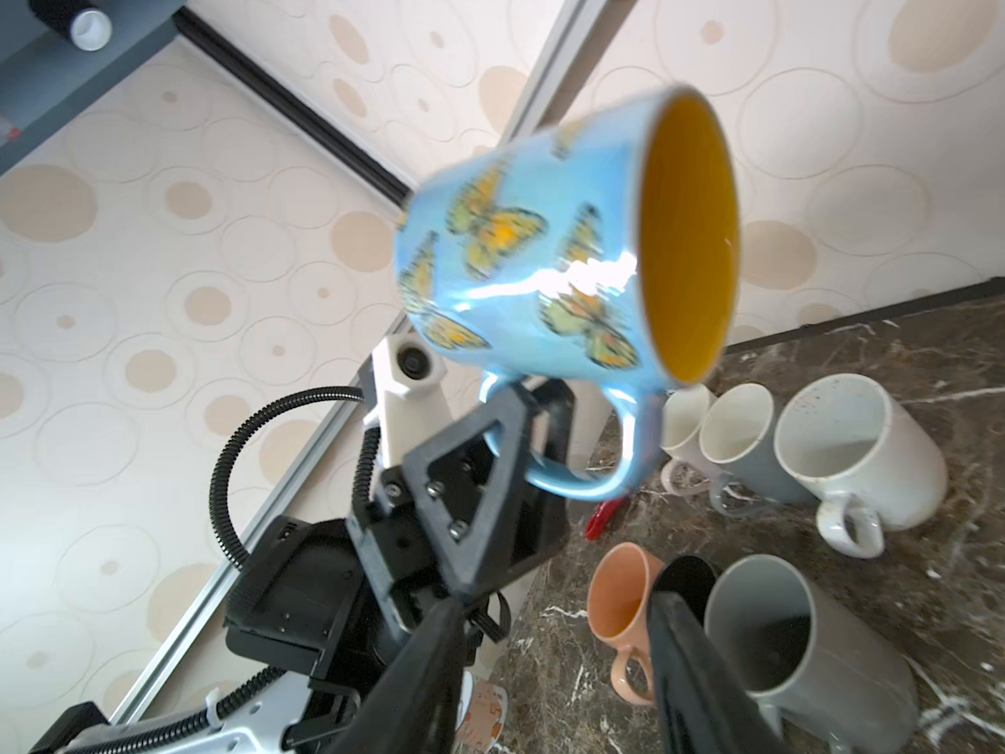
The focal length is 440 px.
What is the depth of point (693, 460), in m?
0.47
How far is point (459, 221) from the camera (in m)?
0.15
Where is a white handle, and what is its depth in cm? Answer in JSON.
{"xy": [839, 507], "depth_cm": 30.6}
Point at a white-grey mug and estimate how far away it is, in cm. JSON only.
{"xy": [822, 673], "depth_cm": 24.8}
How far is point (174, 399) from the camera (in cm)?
64.0
